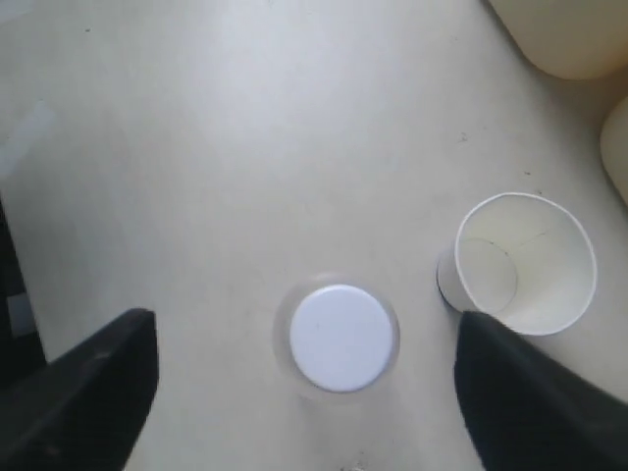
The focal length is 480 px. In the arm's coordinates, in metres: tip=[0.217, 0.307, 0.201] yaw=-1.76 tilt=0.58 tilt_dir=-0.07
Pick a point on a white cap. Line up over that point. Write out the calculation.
White cap: pixel (340, 337)
Where the gripper would land: (319, 337)
Error right in the picture ~ 0.008 m
Error up in the picture ~ 0.001 m
Picture right, in the arm's axes = (cos(yaw), sin(yaw)) = (cos(-1.76), sin(-1.76)) = (-0.188, -0.982)
Picture up, in the arm's axes = (-sin(yaw), cos(yaw)) = (0.982, -0.188)
Move = error right * picture right + error up * picture up = 0.008 * (-0.188, -0.982) + 0.001 * (0.982, -0.188) = (-0.001, -0.008) m
New position = tip + move = (0.217, 0.307) + (-0.001, -0.008) = (0.216, 0.299) m
Distance to move = sqrt((-0.001)**2 + (-0.008)**2) = 0.008 m
Lined up before the move (within 0.02 m)? 0.008 < 0.02, so yes
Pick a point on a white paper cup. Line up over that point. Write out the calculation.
White paper cup: pixel (526, 264)
Where the gripper would land: (319, 337)
Error right in the picture ~ 0.130 m
Error up in the picture ~ 0.046 m
Picture right, in the arm's axes = (cos(yaw), sin(yaw)) = (cos(-1.76), sin(-1.76)) = (-0.188, -0.982)
Picture up, in the arm's axes = (-sin(yaw), cos(yaw)) = (0.982, -0.188)
Move = error right * picture right + error up * picture up = 0.130 * (-0.188, -0.982) + 0.046 * (0.982, -0.188) = (0.021, -0.136) m
New position = tip + move = (0.217, 0.307) + (0.021, -0.136) = (0.238, 0.171) m
Distance to move = sqrt(0.021**2 + (-0.136)**2) = 0.138 m
Lined up before the move (within 0.02 m)? 0.138 >= 0.02, so no
